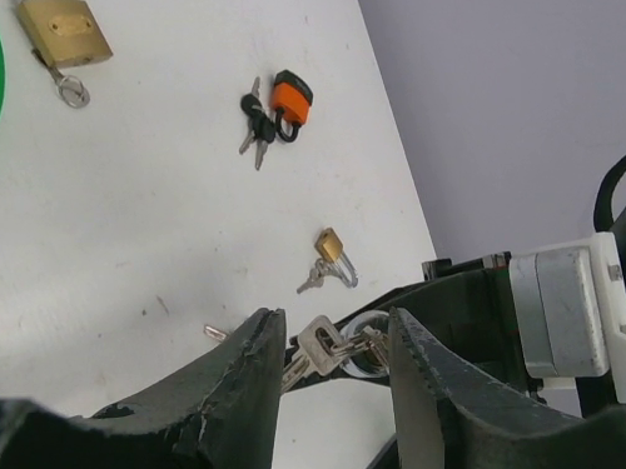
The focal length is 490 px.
Query: Which way should the end effector shift to line up with the brass padlock at (x=63, y=30), left or right?
Result: left
Query: if the hand moves 30 inches straight ahead, does it still fall short of the orange padlock at (x=291, y=101)
Return a boolean.
Result: false
Query: Measured only along the gripper's pointing direction, how far away from the fingertips is the brass padlock at (x=63, y=30)? Answer in inches. Leave out the unit.
Result: 9.2
